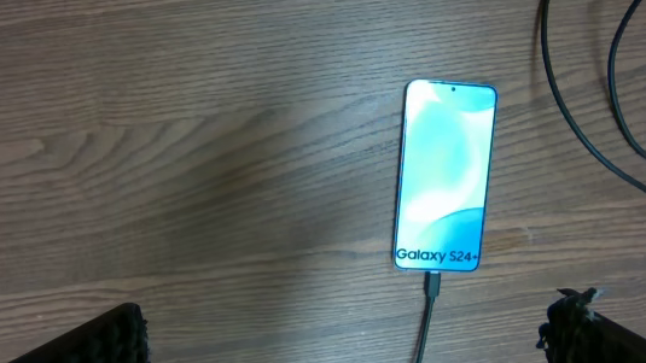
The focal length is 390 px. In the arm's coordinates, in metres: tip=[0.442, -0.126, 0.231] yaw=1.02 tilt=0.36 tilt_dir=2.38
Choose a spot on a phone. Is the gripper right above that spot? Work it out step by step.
Phone: pixel (448, 107)
Going straight down, the gripper lands at: (311, 198)
Error right in the picture ≈ 0.111 m
Error up in the picture ≈ 0.076 m
Picture right, in the arm's axes = (cos(yaw), sin(yaw)) = (cos(1.02), sin(1.02)) = (0.523, 0.852)
Picture up, in the arm's axes = (-sin(yaw), cos(yaw)) = (-0.852, 0.523)
Move = error right · picture right + error up · picture up = 0.111 · (0.523, 0.852) + 0.076 · (-0.852, 0.523) = (-0.007, 0.134) m
Target = tip + move = (0.442, -0.126) + (-0.007, 0.134) = (0.435, 0.008) m
Length of the move = √((-0.007)² + 0.134²) = 0.134 m
Lined up (within 0.02 m)? 0.134 ≥ 0.02, so no
